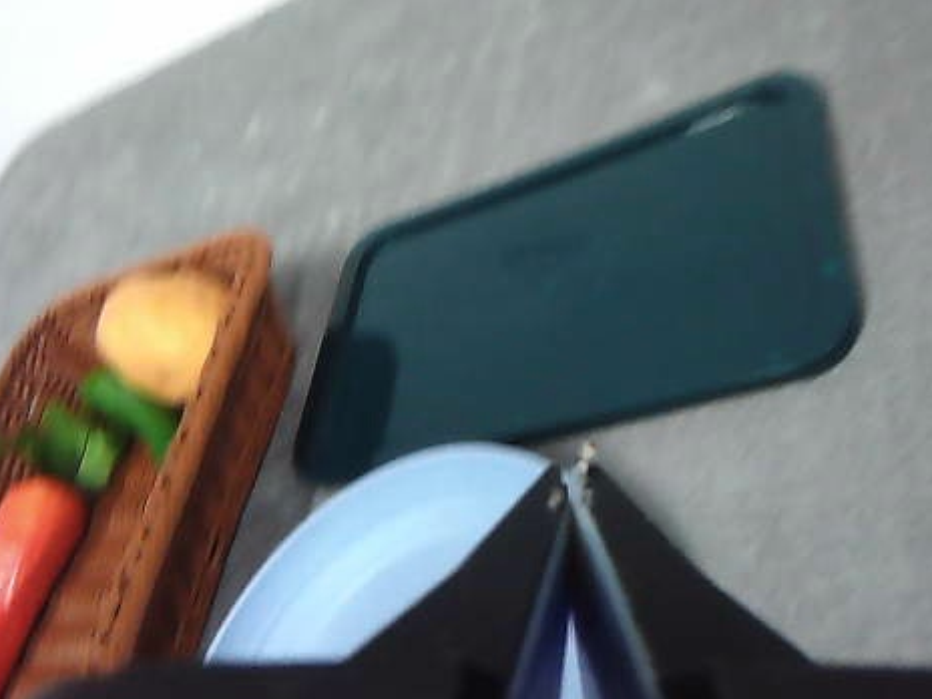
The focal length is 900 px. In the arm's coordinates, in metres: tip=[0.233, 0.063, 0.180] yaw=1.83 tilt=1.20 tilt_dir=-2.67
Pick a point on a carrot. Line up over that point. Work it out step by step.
Carrot: pixel (41, 517)
Going straight down, the gripper lands: below the picture
Offset right in the picture ~ -0.377 m
Offset up in the picture ~ 0.181 m
Picture right, in the arm's axes = (cos(yaw), sin(yaw)) = (cos(1.83), sin(1.83)) = (-0.256, 0.967)
Picture up, in the arm's axes = (-sin(yaw), cos(yaw)) = (-0.967, -0.256)
Move = offset right * picture right + offset up * picture up = -0.377 * (-0.256, 0.967) + 0.181 * (-0.967, -0.256) = (-0.079, -0.411) m
New position = tip + move = (0.233, 0.063) + (-0.079, -0.411) = (0.154, -0.348) m
Length of the move = sqrt((-0.079)**2 + (-0.411)**2) = 0.419 m
Already lined up (within 0.02 m)? 0.419 >= 0.02, so no
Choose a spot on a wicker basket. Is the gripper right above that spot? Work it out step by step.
Wicker basket: pixel (135, 591)
Going straight down, the gripper lands: below the picture
Offset right in the picture ~ -0.248 m
Offset up in the picture ~ 0.100 m
Picture right, in the arm's axes = (cos(yaw), sin(yaw)) = (cos(1.83), sin(1.83)) = (-0.256, 0.967)
Picture up, in the arm's axes = (-sin(yaw), cos(yaw)) = (-0.967, -0.256)
Move = offset right * picture right + offset up * picture up = -0.248 * (-0.256, 0.967) + 0.100 * (-0.967, -0.256) = (-0.033, -0.265) m
New position = tip + move = (0.233, 0.063) + (-0.033, -0.265) = (0.200, -0.202) m
Length of the move = sqrt((-0.033)**2 + (-0.265)**2) = 0.267 m
Lined up (within 0.02 m)? 0.267 >= 0.02, so no
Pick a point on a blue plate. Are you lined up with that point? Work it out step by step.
Blue plate: pixel (398, 531)
Going straight down, the gripper lands: below the picture
Offset right in the picture ~ -0.158 m
Offset up in the picture ~ 0.123 m
Picture right, in the arm's axes = (cos(yaw), sin(yaw)) = (cos(1.83), sin(1.83)) = (-0.256, 0.967)
Picture up, in the arm's axes = (-sin(yaw), cos(yaw)) = (-0.967, -0.256)
Move = offset right * picture right + offset up * picture up = -0.158 * (-0.256, 0.967) + 0.123 * (-0.967, -0.256) = (-0.078, -0.184) m
New position = tip + move = (0.233, 0.063) + (-0.078, -0.184) = (0.155, -0.121) m
Length of the move = sqrt((-0.078)**2 + (-0.184)**2) = 0.200 m
Lined up (within 0.02 m)? 0.200 >= 0.02, so no
